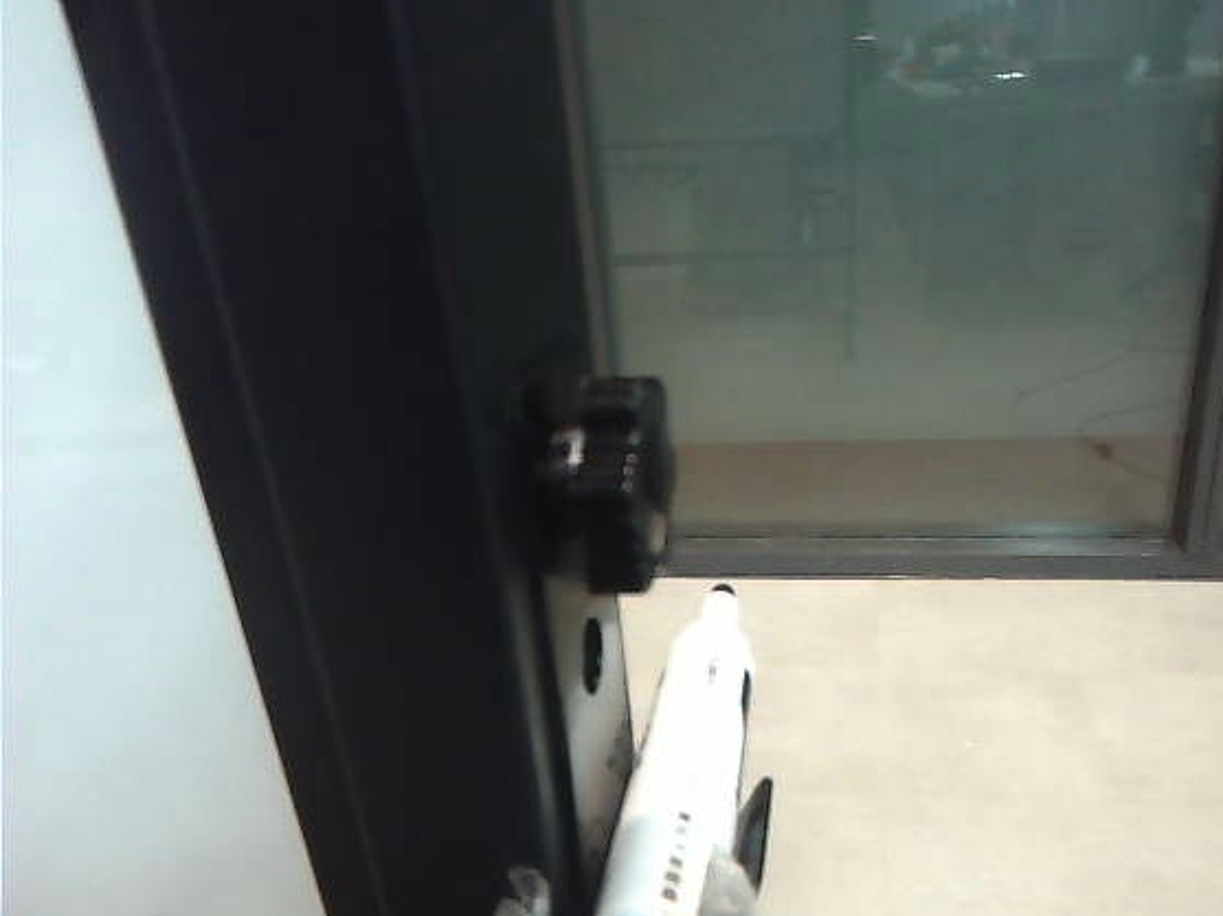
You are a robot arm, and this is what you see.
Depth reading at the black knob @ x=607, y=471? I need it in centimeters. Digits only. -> 9.2
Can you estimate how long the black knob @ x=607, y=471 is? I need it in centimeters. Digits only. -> 2.1
